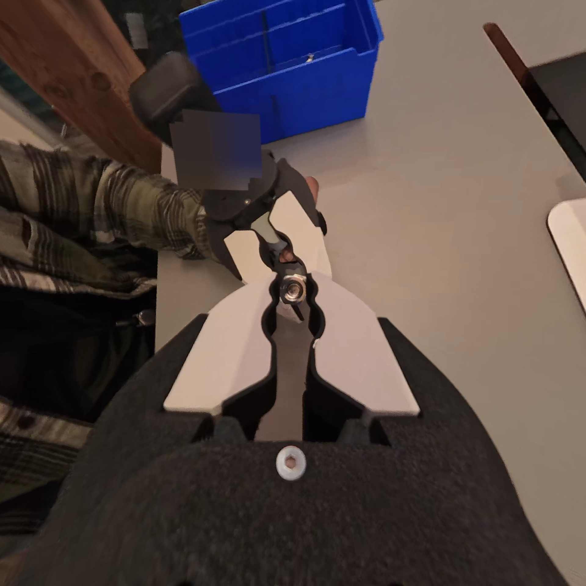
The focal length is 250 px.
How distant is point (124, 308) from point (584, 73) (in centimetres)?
73.8

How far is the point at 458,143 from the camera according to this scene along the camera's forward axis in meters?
0.346

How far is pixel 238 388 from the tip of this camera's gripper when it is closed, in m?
0.085

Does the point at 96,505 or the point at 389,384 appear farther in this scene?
the point at 389,384

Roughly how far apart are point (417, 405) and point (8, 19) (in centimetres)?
82.9

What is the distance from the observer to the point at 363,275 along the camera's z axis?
31.7cm

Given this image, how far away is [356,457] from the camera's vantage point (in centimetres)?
5.0

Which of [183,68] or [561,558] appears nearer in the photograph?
[183,68]

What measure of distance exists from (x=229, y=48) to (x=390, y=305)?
0.527 m

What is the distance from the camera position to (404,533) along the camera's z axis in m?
0.041

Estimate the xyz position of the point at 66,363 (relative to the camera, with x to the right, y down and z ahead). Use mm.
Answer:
(-277, 87, 301)

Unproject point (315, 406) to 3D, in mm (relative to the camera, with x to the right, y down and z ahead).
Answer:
(7, 34, 74)

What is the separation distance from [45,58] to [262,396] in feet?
2.651

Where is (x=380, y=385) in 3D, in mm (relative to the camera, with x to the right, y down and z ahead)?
(25, 26, 69)

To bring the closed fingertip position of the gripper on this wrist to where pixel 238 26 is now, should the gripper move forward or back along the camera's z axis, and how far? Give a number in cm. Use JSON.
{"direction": "forward", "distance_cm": 27.3}

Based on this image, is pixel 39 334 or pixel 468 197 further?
pixel 468 197

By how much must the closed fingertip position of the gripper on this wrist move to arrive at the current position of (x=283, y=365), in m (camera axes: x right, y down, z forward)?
(-0.012, 0.099, 0.161)

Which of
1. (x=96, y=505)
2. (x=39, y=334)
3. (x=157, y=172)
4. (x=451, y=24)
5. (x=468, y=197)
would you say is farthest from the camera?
(x=157, y=172)

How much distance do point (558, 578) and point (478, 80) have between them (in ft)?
1.799

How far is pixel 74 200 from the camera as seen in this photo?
1.056ft

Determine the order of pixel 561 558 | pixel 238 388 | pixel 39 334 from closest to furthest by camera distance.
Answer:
pixel 238 388 → pixel 561 558 → pixel 39 334

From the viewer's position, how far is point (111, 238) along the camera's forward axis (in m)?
0.374

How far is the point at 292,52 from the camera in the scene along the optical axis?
0.453 m

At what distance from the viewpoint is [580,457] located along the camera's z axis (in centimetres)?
22.5

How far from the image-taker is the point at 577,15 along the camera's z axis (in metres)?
0.370

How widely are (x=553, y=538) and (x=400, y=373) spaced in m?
0.305

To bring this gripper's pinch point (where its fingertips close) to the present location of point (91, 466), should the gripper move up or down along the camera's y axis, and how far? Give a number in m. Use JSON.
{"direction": "down", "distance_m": 0.046}
